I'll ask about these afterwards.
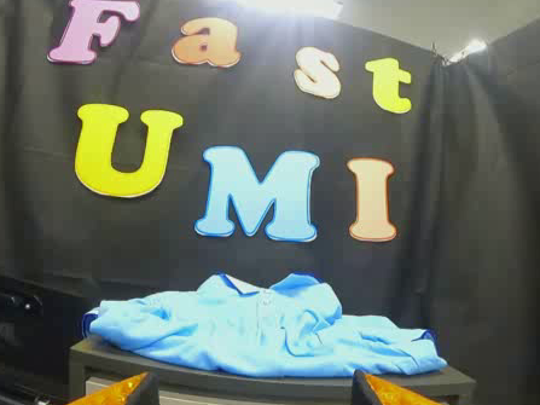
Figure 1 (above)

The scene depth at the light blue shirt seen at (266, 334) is 16.1in.
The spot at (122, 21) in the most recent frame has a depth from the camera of 46.3in.
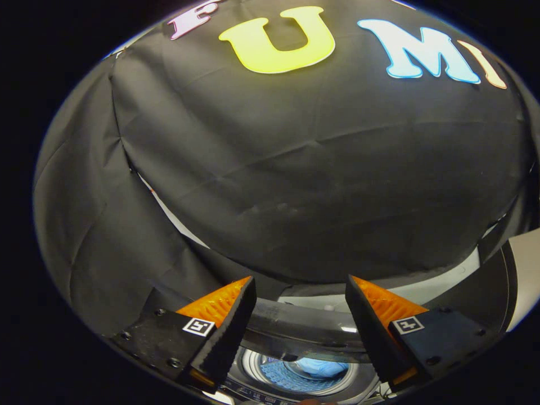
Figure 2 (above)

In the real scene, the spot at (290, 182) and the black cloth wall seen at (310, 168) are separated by 3.3in, point to point.
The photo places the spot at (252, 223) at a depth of 27.1in.
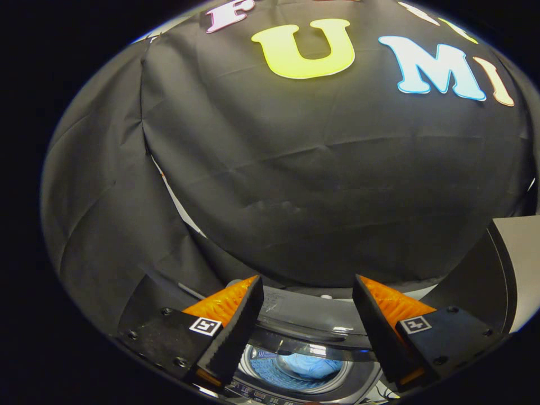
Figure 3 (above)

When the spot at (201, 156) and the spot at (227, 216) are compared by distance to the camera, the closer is the spot at (201, 156).
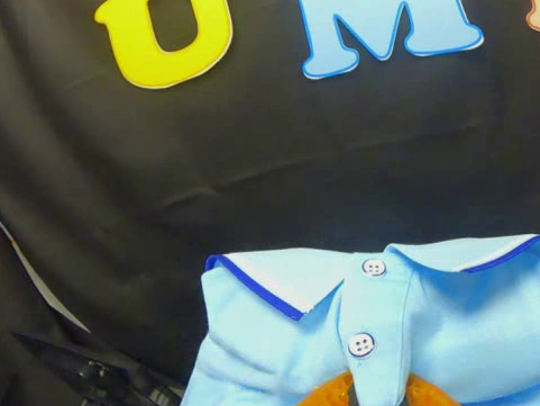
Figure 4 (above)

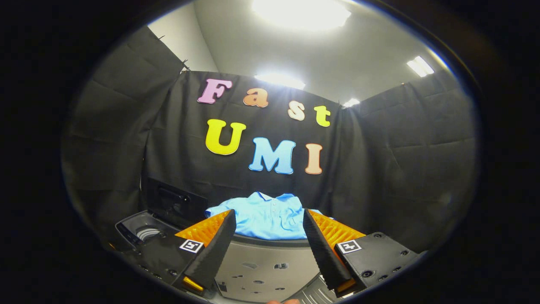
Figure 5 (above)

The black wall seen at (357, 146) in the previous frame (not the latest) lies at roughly 28.3in from the camera.
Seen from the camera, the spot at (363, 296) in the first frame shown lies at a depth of 44.8in.
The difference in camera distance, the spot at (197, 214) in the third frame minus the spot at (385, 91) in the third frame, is 13.5in.
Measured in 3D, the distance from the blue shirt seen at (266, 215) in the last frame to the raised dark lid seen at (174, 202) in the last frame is 16.3in.
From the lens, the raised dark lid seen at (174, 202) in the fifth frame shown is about 18.2in away.
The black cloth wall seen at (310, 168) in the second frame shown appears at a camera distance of 21.3in.
